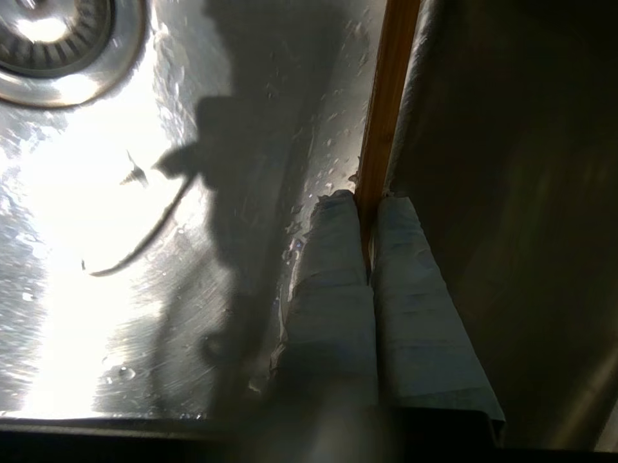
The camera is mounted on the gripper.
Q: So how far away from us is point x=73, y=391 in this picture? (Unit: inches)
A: 11.0 in
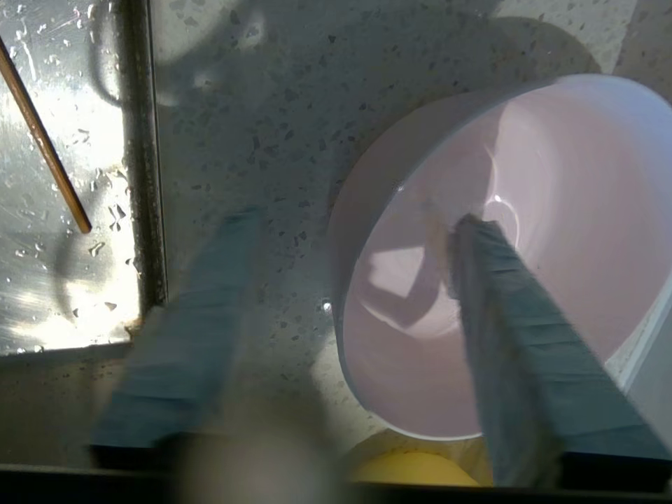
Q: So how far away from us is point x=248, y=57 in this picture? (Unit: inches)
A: 5.2 in
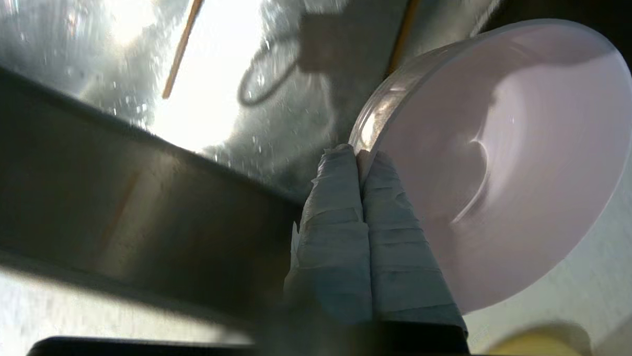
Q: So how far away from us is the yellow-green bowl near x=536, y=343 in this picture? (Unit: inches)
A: 11.3 in
